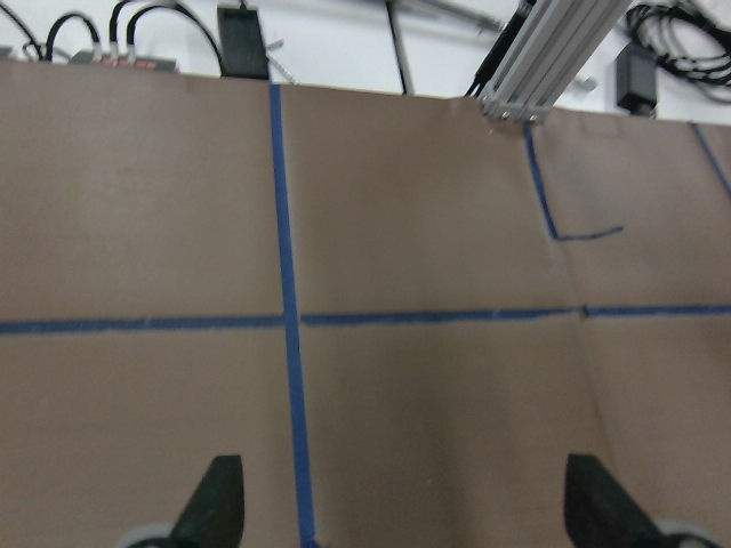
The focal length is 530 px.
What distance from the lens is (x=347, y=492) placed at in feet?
1.138

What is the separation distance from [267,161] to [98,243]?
0.476ft

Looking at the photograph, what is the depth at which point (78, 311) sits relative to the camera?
1.159 feet

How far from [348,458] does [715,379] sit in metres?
0.335

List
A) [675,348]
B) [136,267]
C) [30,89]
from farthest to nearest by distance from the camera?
[675,348], [30,89], [136,267]

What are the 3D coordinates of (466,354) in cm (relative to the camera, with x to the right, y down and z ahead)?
(7.6, 6.1, 41.1)

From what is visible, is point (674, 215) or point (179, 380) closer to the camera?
point (179, 380)

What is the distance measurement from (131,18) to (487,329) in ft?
1.500

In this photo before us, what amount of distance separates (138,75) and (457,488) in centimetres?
41.4

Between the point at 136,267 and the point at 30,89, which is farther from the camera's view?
the point at 30,89

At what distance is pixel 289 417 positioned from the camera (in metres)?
0.358

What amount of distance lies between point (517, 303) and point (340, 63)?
356mm

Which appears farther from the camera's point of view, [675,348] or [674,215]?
[674,215]

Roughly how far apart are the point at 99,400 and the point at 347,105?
1.048ft

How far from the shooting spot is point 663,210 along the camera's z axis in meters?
0.534

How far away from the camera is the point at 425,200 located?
46.4cm

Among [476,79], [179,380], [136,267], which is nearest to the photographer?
[179,380]

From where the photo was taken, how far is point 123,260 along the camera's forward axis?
0.375m

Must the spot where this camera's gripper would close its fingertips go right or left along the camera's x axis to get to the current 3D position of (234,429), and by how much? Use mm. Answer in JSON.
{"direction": "left", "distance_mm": 100}

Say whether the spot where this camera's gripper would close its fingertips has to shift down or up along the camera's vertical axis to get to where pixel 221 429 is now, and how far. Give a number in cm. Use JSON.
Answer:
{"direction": "down", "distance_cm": 4.2}

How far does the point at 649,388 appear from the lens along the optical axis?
440mm

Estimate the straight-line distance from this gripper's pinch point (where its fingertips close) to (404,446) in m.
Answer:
0.218

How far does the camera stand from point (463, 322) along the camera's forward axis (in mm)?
422

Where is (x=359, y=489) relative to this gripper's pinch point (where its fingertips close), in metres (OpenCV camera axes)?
(-0.018, 0.083, 0.190)

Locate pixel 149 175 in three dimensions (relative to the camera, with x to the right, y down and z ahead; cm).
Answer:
(-16.9, -7.8, 40.8)

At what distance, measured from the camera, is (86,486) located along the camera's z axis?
0.313m

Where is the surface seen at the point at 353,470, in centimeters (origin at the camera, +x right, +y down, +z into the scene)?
(-1.0, 13.0, 35.4)
